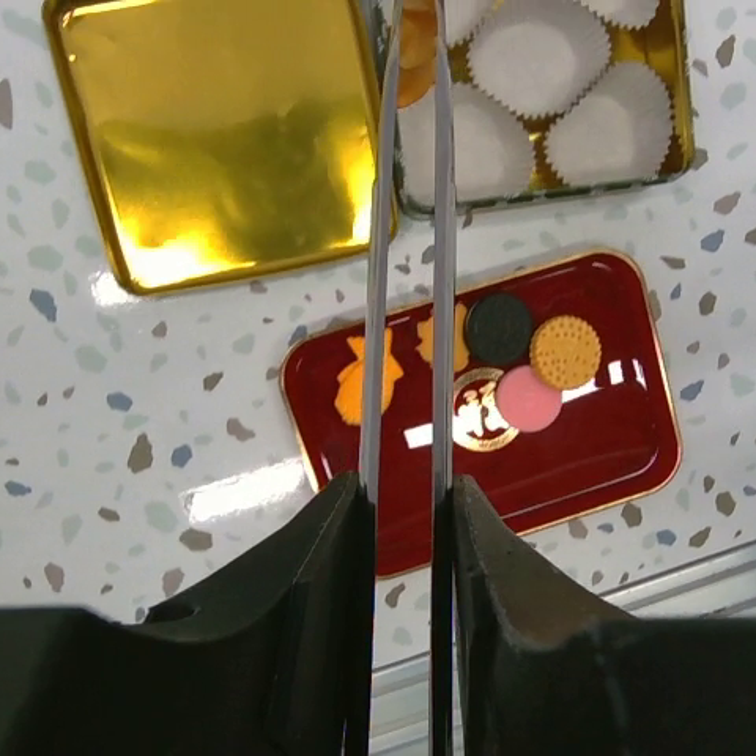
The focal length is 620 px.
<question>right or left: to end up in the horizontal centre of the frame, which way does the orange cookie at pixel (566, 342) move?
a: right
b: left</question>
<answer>b</answer>
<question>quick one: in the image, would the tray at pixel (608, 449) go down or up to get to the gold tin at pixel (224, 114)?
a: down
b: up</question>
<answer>b</answer>
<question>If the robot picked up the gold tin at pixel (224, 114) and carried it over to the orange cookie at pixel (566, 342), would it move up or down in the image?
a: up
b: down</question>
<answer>b</answer>
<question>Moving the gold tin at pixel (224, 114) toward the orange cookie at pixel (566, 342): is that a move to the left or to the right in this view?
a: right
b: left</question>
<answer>a</answer>
